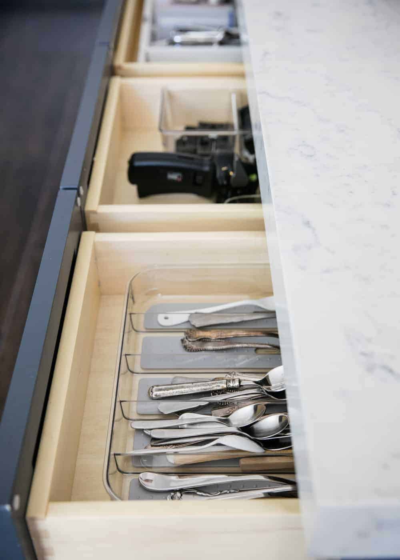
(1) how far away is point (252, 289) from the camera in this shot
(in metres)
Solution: It's roughly 1.113m from the lens.
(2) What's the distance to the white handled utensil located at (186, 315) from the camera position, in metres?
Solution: About 1.071m.
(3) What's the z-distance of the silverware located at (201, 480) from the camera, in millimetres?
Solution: That's 889mm.
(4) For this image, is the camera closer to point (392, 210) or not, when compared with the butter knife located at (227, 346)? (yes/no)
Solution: yes
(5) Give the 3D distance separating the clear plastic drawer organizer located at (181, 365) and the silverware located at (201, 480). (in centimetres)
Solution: About 17.6cm, straight-line.
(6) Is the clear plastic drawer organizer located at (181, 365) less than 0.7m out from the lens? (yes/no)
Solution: no
